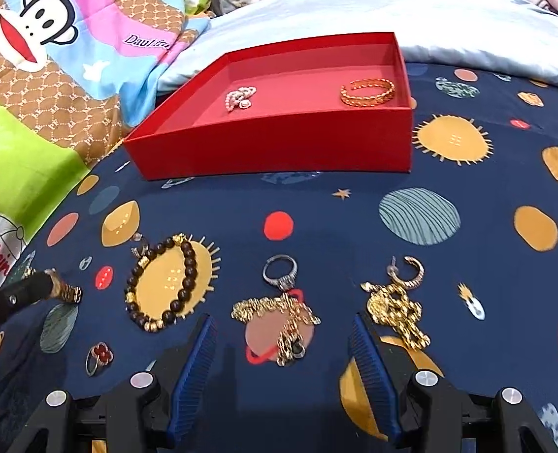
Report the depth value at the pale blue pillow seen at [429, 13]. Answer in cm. 46.5 cm
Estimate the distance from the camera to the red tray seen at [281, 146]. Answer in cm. 21.0 cm
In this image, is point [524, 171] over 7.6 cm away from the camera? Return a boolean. True
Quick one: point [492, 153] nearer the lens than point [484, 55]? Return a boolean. True
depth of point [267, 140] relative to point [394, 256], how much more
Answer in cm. 5.1 cm
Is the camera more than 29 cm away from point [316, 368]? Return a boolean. False
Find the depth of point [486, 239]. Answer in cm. 14.7 cm
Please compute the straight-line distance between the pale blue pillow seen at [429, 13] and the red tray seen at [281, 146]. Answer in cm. 56.2 cm
